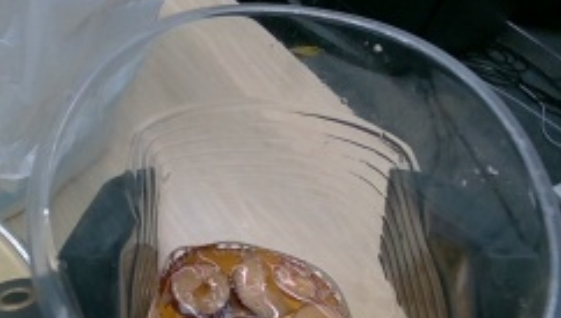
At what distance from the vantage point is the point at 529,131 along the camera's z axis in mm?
1876

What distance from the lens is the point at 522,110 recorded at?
6.456ft

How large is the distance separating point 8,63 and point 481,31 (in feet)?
6.68

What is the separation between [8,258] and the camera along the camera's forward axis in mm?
166

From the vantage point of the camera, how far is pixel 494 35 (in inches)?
84.69

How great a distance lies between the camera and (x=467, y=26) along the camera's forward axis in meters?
1.86

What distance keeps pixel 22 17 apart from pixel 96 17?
1.31 inches

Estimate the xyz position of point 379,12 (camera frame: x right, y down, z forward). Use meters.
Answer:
(0.328, -0.495, 1.770)

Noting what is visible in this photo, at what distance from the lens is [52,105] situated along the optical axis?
0.24 meters

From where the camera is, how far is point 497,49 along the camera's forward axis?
222.7 centimetres

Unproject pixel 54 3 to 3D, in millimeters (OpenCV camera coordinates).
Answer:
(-95, -65, 204)

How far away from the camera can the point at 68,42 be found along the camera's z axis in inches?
8.68
